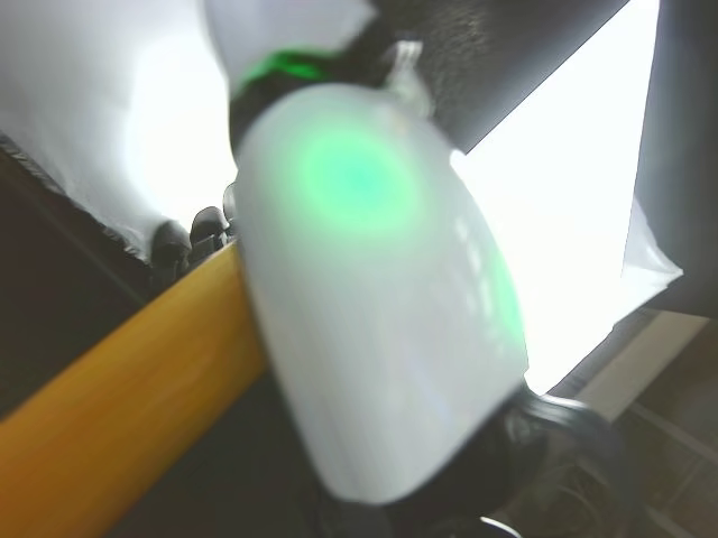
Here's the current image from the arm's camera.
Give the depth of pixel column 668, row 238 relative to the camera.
60.6 cm
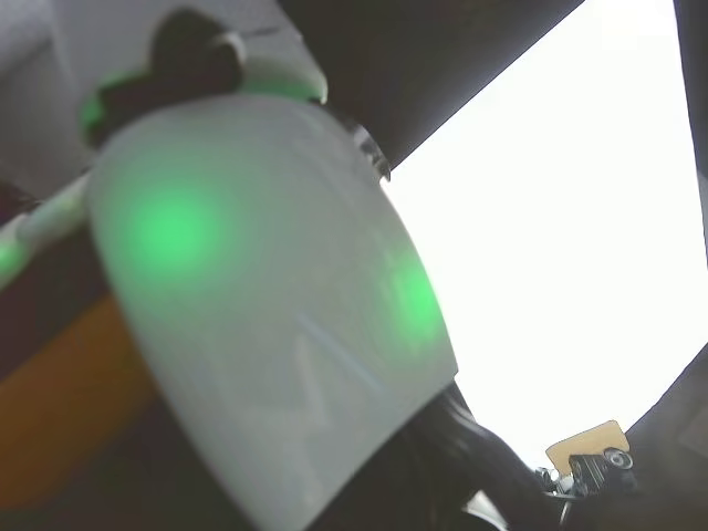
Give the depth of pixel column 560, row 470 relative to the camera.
31.3 cm
